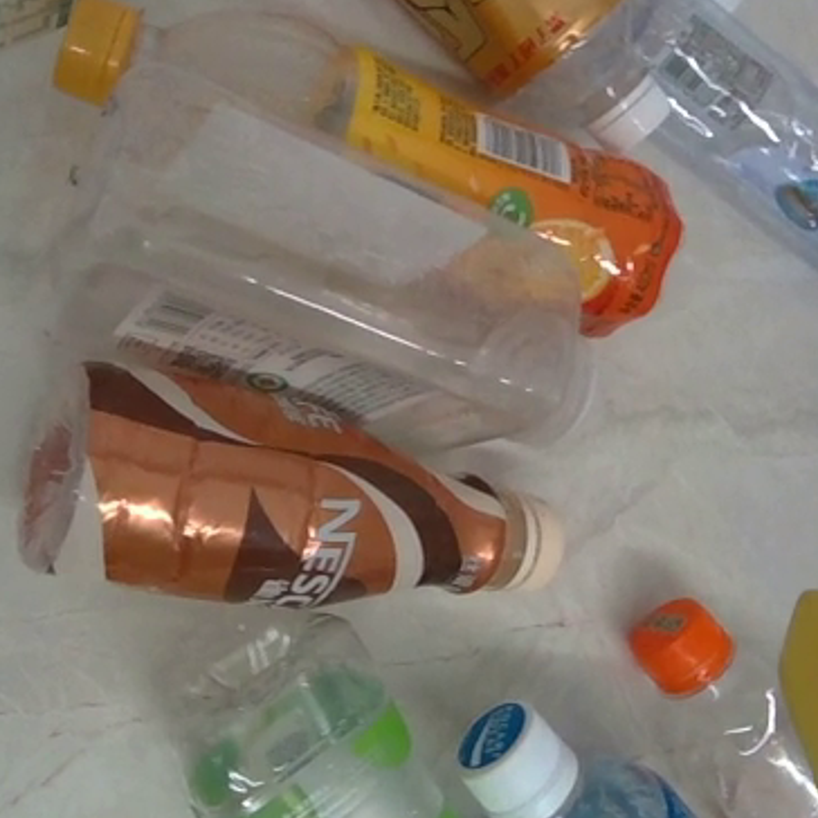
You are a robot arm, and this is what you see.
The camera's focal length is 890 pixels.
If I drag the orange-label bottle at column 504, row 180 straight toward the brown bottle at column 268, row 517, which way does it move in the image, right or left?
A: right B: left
B
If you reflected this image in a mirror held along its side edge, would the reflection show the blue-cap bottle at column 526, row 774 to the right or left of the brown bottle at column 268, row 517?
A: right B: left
B
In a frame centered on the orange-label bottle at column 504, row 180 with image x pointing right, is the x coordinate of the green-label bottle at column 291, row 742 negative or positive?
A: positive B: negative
B
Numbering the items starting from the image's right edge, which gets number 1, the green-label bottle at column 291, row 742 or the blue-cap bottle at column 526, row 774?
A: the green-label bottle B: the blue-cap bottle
B
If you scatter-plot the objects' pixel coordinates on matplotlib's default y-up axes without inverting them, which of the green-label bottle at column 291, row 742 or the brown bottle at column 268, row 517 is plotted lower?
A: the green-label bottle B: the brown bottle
B
